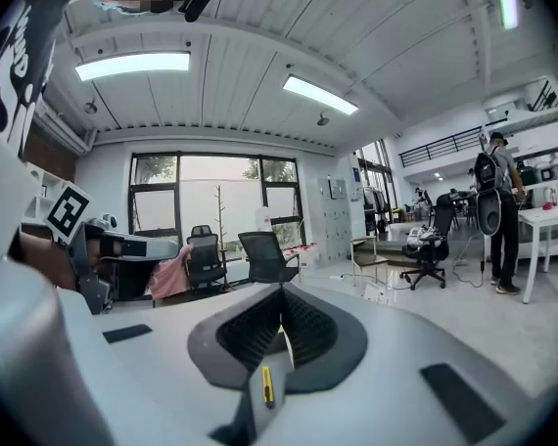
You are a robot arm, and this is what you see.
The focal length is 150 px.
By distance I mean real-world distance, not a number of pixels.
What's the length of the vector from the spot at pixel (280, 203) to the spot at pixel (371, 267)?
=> 234.7 cm
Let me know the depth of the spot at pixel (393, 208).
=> 456.4 cm
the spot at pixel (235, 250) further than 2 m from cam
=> Yes
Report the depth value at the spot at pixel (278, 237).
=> 341.4 cm
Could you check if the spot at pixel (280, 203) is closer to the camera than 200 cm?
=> No
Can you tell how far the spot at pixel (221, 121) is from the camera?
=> 219.4 cm
